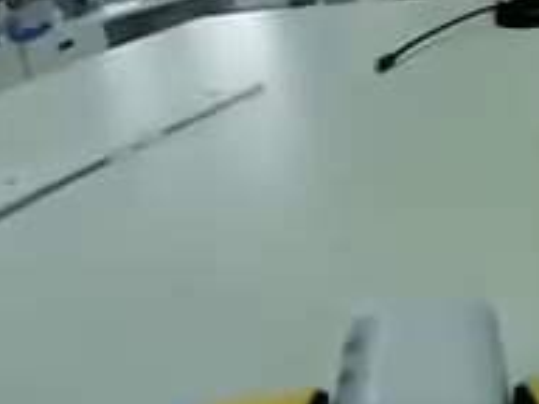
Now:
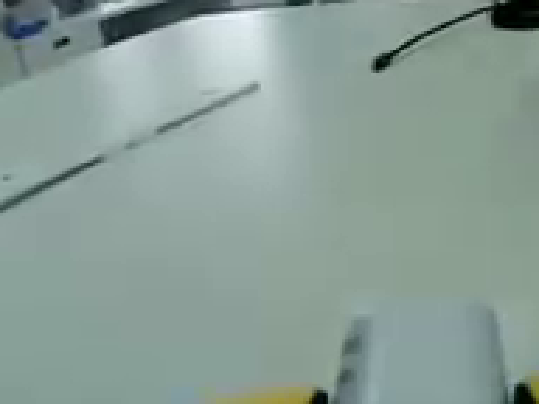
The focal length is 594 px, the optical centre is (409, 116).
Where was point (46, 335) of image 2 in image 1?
[50, 337]
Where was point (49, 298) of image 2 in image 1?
[53, 301]
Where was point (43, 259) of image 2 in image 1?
[47, 262]
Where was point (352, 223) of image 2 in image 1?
[354, 224]
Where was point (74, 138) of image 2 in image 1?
[78, 141]
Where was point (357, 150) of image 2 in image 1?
[360, 151]
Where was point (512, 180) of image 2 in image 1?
[514, 181]
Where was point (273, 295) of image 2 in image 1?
[276, 297]
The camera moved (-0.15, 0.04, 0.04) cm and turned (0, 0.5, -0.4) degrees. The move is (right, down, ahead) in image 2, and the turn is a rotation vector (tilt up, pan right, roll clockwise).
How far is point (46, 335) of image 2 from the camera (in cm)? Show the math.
Match in image 1: (50, 337)
Lens distortion: too large to triangulate
Depth by eye ≈ 19.1 cm
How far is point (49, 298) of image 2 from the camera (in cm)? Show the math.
Match in image 1: (53, 301)
Lens distortion: too large to triangulate
Depth by eye ≈ 21.5 cm
